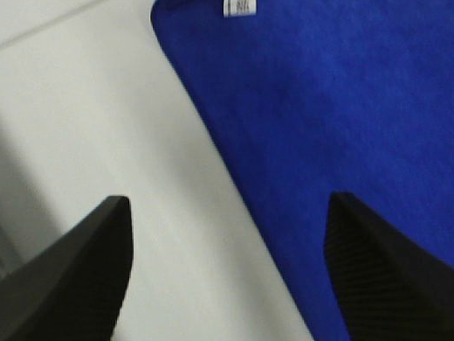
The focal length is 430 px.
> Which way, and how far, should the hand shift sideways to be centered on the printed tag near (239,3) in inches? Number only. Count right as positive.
0.5
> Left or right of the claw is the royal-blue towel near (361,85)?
right
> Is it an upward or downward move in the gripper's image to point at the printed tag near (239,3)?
up
